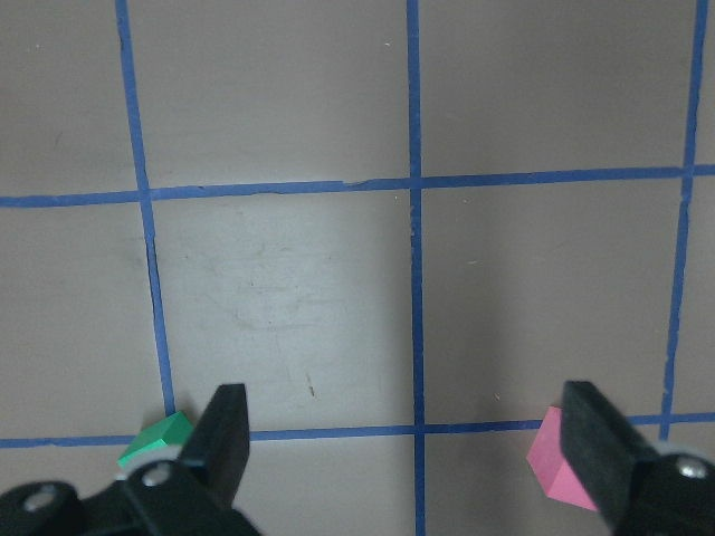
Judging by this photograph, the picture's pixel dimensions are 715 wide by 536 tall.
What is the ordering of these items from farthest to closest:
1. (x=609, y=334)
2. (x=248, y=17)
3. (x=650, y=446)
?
1. (x=609, y=334)
2. (x=248, y=17)
3. (x=650, y=446)

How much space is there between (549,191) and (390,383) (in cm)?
22.6

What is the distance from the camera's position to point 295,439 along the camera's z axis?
0.505 metres

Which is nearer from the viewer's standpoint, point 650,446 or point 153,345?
point 650,446

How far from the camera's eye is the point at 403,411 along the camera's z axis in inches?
19.66

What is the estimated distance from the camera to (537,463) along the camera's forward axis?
19.17 inches

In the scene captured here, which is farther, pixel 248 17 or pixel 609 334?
pixel 609 334

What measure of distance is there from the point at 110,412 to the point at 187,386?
80 millimetres

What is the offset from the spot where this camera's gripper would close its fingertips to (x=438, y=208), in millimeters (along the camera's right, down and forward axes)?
(52, -90, 300)

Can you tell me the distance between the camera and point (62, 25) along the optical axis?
0.426 m

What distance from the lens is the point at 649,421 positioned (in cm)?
50.3

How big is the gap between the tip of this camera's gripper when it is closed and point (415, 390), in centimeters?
34.7

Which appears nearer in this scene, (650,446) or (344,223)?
(650,446)

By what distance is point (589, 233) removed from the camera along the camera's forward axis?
465mm

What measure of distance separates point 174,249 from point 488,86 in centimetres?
30.7

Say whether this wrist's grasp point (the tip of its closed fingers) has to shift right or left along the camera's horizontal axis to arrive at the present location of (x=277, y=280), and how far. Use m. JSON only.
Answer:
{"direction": "left", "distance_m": 0.092}

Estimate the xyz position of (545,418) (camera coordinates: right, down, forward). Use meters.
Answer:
(0.171, 0.145, 0.500)

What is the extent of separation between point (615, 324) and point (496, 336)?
0.110 metres

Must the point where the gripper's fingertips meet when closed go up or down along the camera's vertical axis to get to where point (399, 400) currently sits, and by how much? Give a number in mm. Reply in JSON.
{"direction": "down", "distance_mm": 89}

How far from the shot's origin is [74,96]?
1.436 feet

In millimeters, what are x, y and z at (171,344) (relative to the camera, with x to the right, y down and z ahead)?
(-181, 72, 484)

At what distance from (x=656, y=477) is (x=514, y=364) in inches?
15.93

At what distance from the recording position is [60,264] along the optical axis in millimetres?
468

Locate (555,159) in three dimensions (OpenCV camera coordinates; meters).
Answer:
(0.163, -0.093, 0.451)

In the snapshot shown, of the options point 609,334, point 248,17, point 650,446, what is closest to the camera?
point 650,446

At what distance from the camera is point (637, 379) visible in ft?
1.620

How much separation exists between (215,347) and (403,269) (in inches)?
7.45
